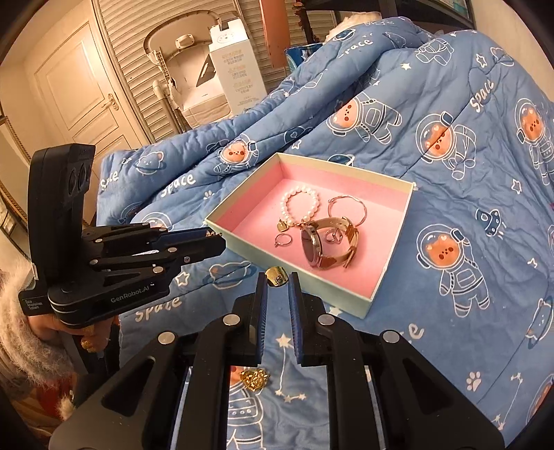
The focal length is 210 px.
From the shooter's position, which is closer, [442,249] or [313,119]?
[442,249]

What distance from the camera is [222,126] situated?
0.359 meters

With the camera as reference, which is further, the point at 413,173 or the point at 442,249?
the point at 413,173

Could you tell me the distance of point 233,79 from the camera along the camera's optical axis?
0.479 metres

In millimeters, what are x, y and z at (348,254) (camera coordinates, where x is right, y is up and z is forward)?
(73, -32, 207)

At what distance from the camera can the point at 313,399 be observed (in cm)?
13.0

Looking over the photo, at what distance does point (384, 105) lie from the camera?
0.764ft

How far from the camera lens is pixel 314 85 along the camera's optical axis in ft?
0.946

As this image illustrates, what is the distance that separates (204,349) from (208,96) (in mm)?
1268

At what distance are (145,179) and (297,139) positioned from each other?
0.916 feet

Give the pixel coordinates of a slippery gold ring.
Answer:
(276,276)

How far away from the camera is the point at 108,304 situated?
0.276ft

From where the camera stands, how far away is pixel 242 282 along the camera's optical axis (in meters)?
0.227

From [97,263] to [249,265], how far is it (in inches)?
6.55

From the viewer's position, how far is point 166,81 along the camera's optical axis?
939 mm

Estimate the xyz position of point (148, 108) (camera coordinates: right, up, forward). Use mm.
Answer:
(-857, 764, 1079)

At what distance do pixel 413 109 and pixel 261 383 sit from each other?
37.0cm

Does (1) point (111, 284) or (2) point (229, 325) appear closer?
(2) point (229, 325)
